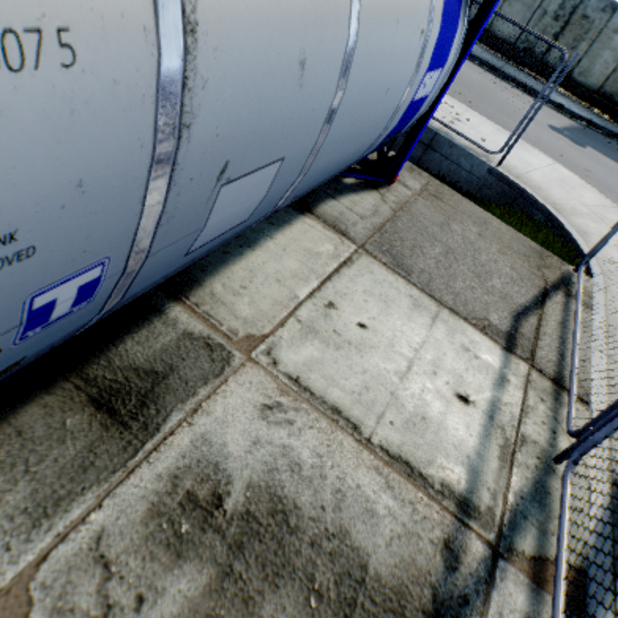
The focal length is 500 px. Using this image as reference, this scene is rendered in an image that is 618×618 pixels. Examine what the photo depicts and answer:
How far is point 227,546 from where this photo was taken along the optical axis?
2800 mm

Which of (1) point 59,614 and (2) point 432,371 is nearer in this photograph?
(1) point 59,614

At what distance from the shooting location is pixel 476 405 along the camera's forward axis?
4297mm

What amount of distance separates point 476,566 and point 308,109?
293 cm

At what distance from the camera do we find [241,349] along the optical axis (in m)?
3.72

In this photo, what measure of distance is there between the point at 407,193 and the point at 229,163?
480cm

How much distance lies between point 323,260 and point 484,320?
5.97 ft

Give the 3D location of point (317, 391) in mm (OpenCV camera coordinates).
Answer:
(67, 573, 3730)

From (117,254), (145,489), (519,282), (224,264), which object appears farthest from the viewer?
(519,282)

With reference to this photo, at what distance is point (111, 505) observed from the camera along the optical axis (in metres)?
2.71

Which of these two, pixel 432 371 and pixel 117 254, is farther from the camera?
pixel 432 371

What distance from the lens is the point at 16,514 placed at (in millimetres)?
2524

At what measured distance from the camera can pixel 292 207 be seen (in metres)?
5.29

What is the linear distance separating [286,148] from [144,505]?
6.66ft

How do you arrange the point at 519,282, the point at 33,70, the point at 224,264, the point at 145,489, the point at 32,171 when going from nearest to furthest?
the point at 33,70 → the point at 32,171 → the point at 145,489 → the point at 224,264 → the point at 519,282

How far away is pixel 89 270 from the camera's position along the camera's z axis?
190 centimetres

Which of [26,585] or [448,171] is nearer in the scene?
[26,585]

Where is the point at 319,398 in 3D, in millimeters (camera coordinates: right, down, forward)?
(78, 612, 3697)

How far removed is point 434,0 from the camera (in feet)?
12.6

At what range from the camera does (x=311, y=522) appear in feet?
10.1

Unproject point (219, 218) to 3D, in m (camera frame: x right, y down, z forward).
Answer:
(-0.47, -0.49, 2.63)

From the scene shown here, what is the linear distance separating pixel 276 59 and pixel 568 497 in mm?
3523

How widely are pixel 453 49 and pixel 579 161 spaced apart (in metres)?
9.56
